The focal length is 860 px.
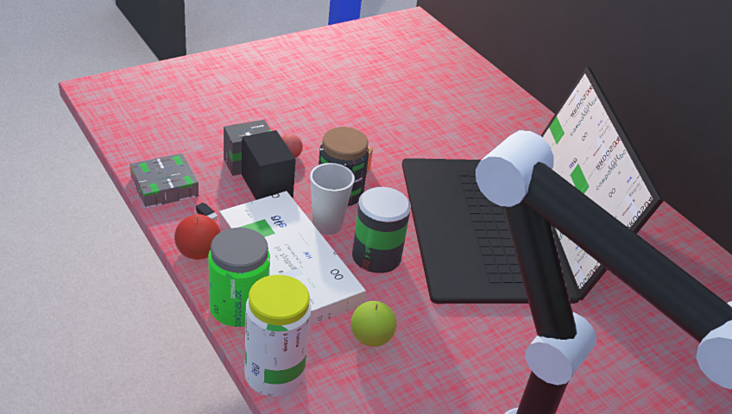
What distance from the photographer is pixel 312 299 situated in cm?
115.8

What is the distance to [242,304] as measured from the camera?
1.112 metres

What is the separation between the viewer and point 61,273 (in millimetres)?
2136

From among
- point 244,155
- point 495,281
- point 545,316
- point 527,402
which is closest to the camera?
point 545,316

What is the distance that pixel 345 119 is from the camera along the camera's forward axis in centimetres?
154.1

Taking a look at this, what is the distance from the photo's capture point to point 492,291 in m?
1.230

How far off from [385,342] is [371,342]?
0.020 m

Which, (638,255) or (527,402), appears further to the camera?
(527,402)

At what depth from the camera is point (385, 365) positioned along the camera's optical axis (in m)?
1.124

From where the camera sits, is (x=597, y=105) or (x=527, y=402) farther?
(x=597, y=105)

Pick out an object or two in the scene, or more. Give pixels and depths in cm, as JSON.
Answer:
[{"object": "cup", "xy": [330, 200], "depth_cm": 124.9}, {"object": "plug", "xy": [206, 210], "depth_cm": 129.8}, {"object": "box", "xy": [299, 253], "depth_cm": 122.4}, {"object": "jar", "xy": [277, 335], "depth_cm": 98.6}]

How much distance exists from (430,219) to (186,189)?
38.0 centimetres

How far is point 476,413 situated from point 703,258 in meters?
0.511

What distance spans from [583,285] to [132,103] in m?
0.830

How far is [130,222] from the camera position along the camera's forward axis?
2.304 meters

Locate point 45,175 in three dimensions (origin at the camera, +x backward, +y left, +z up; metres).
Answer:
(-2.411, 0.904, 0.089)

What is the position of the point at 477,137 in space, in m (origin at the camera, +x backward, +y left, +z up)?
(-1.540, -0.201, 0.125)

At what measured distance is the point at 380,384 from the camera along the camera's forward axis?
110.0 centimetres
